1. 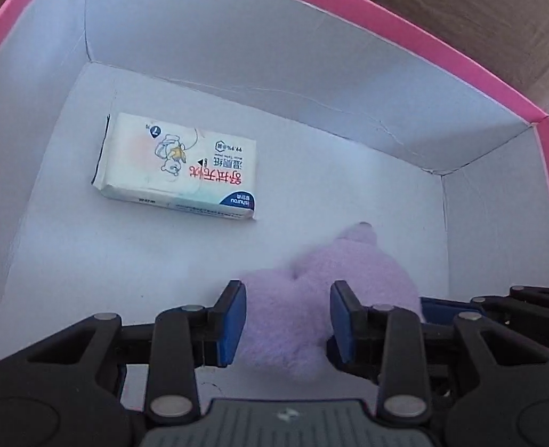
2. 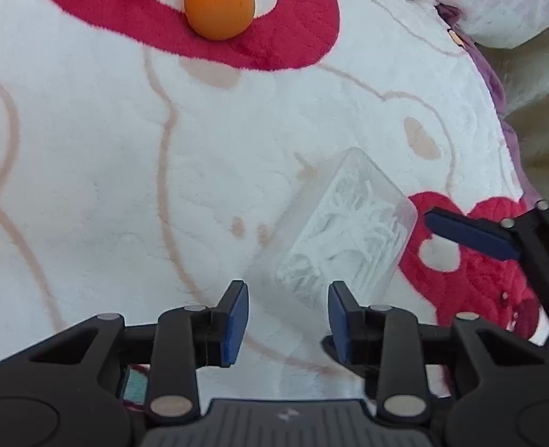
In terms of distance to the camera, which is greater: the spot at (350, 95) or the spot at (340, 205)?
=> the spot at (350, 95)
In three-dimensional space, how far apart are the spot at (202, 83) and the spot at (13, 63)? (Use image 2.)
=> around 0.099 m
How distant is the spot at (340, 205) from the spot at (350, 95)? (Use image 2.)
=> around 0.093 m
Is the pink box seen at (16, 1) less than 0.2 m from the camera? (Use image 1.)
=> yes
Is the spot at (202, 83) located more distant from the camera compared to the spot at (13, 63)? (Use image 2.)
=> yes
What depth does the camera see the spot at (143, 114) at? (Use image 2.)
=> around 0.177 m
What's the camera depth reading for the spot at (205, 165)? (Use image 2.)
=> around 0.188 m
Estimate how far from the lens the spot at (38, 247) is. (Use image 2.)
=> around 0.144 m
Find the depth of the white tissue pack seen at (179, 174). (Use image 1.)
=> around 0.191 m
